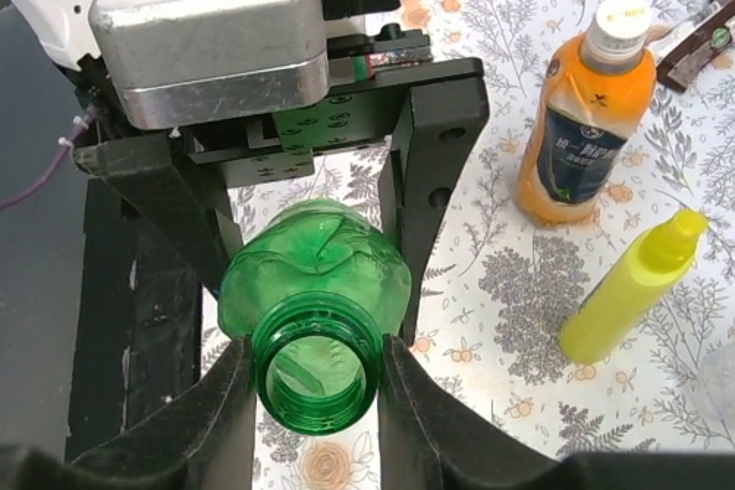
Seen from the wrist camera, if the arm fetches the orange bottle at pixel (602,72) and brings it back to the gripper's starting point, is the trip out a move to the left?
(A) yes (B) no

B

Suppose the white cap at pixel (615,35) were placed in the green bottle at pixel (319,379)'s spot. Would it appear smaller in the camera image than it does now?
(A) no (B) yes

A

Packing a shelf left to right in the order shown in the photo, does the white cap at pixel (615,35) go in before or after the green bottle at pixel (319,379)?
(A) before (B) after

B

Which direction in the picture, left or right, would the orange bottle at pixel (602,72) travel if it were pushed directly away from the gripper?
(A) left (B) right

B

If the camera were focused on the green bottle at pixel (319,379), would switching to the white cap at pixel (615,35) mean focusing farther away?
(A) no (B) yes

B

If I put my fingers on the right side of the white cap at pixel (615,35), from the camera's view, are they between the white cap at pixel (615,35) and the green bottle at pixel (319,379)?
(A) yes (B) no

B

